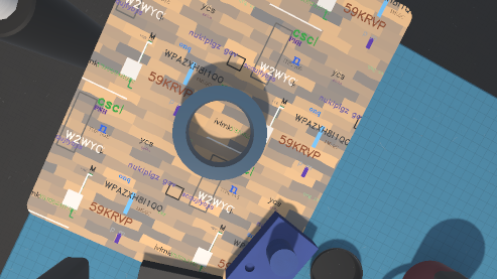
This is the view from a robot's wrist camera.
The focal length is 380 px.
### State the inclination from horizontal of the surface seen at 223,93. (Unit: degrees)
1

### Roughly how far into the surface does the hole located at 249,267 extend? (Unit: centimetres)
0.6

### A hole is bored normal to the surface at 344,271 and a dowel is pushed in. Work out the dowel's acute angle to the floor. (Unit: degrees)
90

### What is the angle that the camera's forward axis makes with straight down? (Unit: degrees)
6

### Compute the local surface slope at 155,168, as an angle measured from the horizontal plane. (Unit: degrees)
0

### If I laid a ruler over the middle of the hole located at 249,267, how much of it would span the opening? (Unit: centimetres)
1.2

